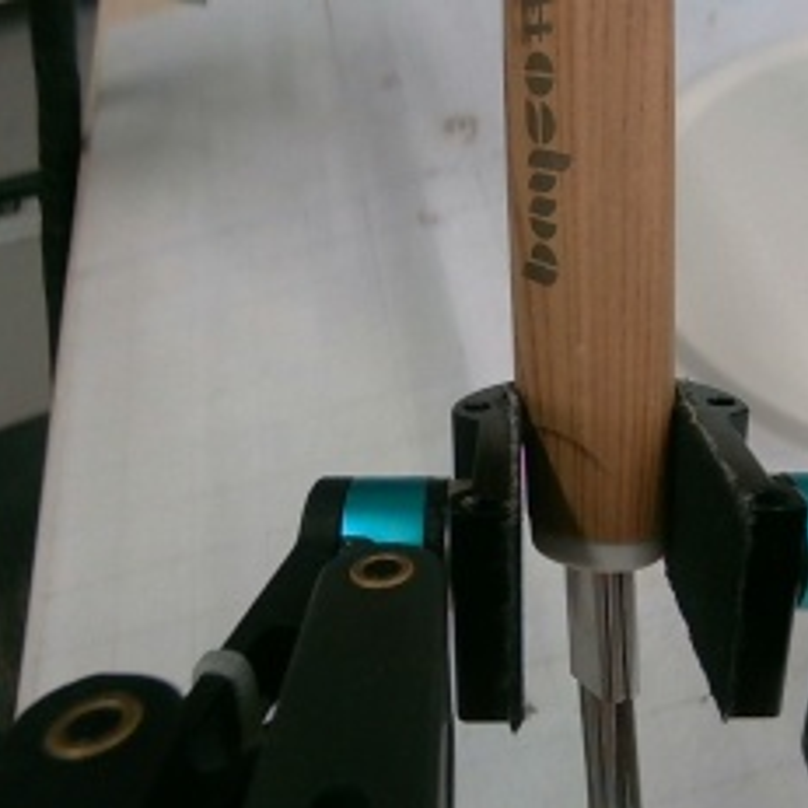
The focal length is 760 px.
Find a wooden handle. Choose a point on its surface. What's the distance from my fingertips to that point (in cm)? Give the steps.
Where the fingertips would meet: pixel (573, 463), depth: about 11.2 cm
Wooden handle: pixel (589, 47), depth: about 8.0 cm
Ahead = object depth - fingertip depth = 8.0 - 11.2 = -3.2 cm
Right of the fingertips: about -0.1 cm
Down from the fingertips: about -4.6 cm
Straight-line distance = sqrt(ahead^2 + right^2 + down^2) = sqrt((-3.2)^2 + (-0.1)^2 + (-4.6)^2) = 5.6 cm
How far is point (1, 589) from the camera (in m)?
0.33
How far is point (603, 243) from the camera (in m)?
0.08
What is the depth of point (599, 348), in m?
0.08
